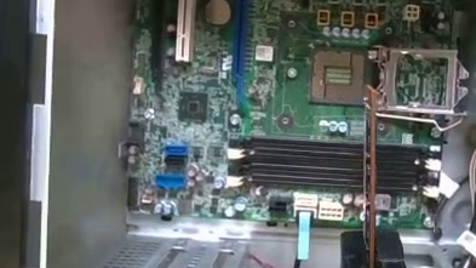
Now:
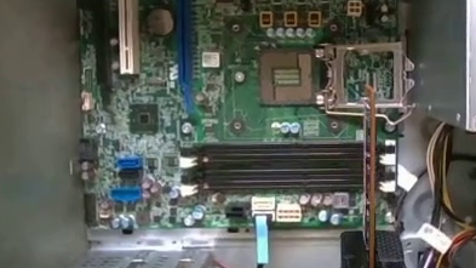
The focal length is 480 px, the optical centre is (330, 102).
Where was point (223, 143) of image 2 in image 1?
[270, 137]
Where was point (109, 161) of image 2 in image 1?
[155, 147]
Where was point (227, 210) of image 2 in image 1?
[270, 204]
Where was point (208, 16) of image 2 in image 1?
[265, 10]
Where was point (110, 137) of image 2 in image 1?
[158, 123]
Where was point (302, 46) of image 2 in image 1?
[356, 47]
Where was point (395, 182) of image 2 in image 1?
[437, 188]
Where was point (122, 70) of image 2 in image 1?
[177, 57]
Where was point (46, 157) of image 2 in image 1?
[100, 138]
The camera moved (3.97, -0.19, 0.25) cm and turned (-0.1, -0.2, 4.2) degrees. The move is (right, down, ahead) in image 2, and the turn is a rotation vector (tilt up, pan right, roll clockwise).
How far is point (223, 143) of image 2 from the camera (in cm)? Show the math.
In image 1: (270, 137)
Lens distortion: small
Without the rotation = (270, 137) rotated by (0.1, 0.2, -4.2) degrees = (274, 140)
Parallax in x = 274 − 223 = 51 px
Pixels from centre = 274 − 330 = -56 px
Depth = (focal length × move right − pixels from centre × move ahead) ÷ parallax = (480 × 3.97 − (-56) × 0.25) ÷ 51 = (1905.6 − (-14)) ÷ 51 = 1919.6 ÷ 51 = 37.6 cm
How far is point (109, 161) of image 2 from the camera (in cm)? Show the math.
In image 1: (155, 147)
Lens distortion: small
Without the rotation = (155, 147) rotated by (0.1, 0.2, -4.2) degrees = (161, 159)
Parallax in x = 161 − 109 = 52 px
Pixels from centre = 161 − 330 = -169 px
Depth = (focal length × move right − pixels from centre × move ahead) ÷ parallax = (480 × 3.97 − (-169) × 0.25) ÷ 52 = (1905.6 − (-42.25)) ÷ 52 = 1947.85 ÷ 52 = 37.5 cm
